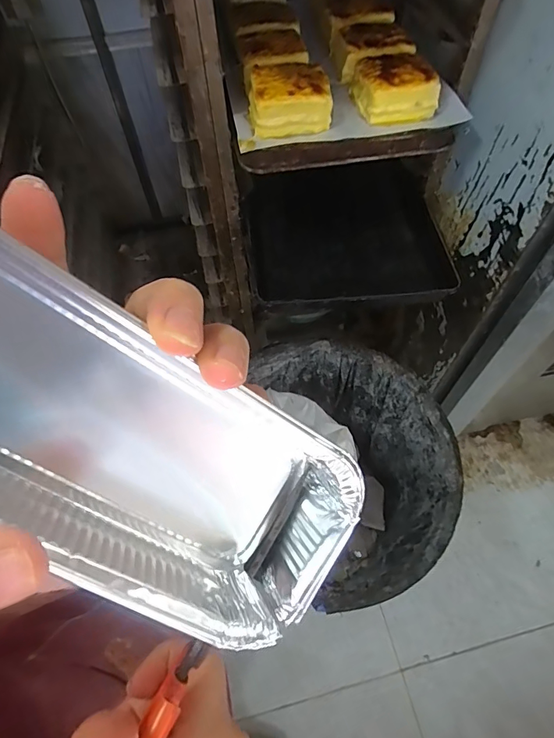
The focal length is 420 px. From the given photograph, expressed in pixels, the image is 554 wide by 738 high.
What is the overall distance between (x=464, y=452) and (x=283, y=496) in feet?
4.539

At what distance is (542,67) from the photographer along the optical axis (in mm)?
612

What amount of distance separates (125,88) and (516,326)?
1.244 meters

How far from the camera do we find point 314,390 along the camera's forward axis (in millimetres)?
997

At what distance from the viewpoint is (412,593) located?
4.010 feet

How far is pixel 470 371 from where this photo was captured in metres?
0.977

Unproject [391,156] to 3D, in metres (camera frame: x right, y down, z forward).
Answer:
(0.201, -0.373, 0.736)

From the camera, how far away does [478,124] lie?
0.769 meters

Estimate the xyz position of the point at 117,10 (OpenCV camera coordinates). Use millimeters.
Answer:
(-379, -857, 1000)

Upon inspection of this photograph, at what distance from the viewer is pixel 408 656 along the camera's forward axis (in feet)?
3.651

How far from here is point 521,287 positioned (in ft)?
2.499

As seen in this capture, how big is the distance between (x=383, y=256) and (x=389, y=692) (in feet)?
3.574

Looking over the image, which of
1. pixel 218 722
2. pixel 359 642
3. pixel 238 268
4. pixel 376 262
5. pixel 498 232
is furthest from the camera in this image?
pixel 359 642

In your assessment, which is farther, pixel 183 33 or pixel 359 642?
pixel 359 642

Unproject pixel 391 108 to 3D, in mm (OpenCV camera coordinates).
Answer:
(190, -432, 696)

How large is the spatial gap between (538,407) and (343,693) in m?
0.957

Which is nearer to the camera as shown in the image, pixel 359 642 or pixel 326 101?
pixel 326 101

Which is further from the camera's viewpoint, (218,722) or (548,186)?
(548,186)

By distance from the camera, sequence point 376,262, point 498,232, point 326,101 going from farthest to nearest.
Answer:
point 376,262, point 498,232, point 326,101

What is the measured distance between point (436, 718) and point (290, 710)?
36.7 centimetres

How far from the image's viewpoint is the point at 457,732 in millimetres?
1050

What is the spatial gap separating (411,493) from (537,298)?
0.461 meters

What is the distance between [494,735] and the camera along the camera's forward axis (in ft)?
3.425
